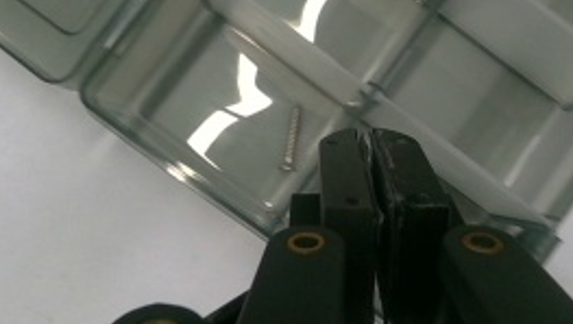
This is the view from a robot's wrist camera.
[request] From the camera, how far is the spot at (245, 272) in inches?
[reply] 6.8
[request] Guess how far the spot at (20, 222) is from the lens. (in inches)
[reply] 6.8
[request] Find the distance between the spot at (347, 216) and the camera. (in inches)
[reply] 3.1
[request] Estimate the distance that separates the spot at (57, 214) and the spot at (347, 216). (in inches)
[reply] 5.2
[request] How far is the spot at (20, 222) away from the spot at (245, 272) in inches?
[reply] 3.2
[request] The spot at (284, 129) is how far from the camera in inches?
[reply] 6.7
